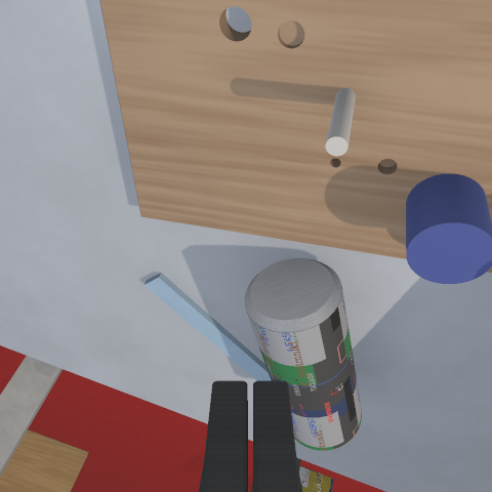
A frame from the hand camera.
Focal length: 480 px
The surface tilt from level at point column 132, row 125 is 0°.
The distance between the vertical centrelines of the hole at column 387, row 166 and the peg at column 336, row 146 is 4 centimeters.
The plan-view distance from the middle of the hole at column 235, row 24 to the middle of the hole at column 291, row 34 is 2 centimeters.
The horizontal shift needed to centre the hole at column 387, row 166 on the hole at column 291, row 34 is 7 centimeters.
